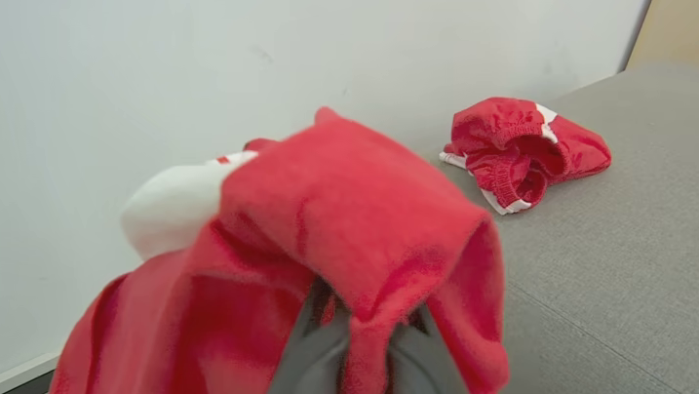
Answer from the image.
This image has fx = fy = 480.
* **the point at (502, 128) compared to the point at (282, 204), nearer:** the point at (282, 204)
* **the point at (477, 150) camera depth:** 58cm
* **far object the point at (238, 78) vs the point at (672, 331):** the point at (238, 78)
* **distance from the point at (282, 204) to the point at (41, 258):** 66cm
